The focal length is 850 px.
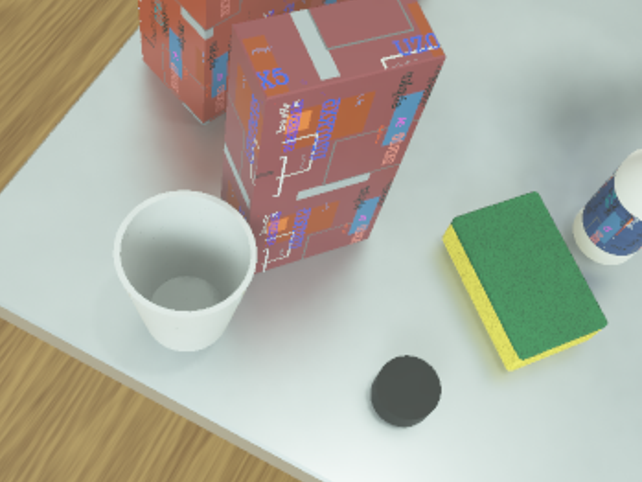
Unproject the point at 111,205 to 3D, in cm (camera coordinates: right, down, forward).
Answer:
(-12.3, -2.0, 51.9)

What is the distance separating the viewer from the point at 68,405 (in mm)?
1190

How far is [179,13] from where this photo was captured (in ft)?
1.59

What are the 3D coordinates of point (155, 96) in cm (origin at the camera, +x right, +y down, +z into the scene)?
(-10.3, -9.0, 55.6)

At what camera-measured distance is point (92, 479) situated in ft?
3.77

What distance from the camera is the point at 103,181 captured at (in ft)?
1.72

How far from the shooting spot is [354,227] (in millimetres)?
506

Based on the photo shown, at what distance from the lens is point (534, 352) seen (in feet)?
1.59

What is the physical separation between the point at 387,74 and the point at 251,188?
92mm

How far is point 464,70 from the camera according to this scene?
60.2cm

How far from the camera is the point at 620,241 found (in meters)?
0.52

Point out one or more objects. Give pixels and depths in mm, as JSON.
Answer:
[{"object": "cap", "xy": [405, 390], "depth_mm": 473}, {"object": "cup", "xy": [184, 265], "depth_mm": 491}, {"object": "box", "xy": [322, 118], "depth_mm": 381}]
